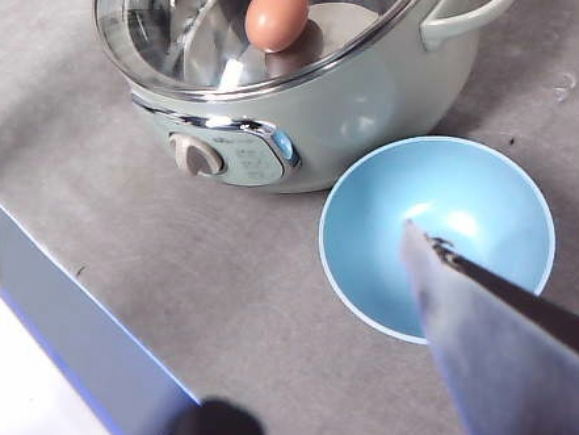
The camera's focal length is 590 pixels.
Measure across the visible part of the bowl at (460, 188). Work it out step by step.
True size ≈ 12.3 cm
Edge pixels: (327, 277), (536, 188)
Apparent size = √((536 − 327)² + (277 − 188)²) = 227 px
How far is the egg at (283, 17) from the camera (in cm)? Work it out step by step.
True size ≈ 4.1 cm
Edge pixels: (251, 1), (303, 27)
Apparent size = √((303 − 251)² + (27 − 1)²) = 58 px
Depth = focal length × true size / apparent size = 590 × 4.1 / 58 = 41.7 cm
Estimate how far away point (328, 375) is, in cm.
35.9
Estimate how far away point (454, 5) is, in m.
0.324
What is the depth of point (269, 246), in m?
0.420
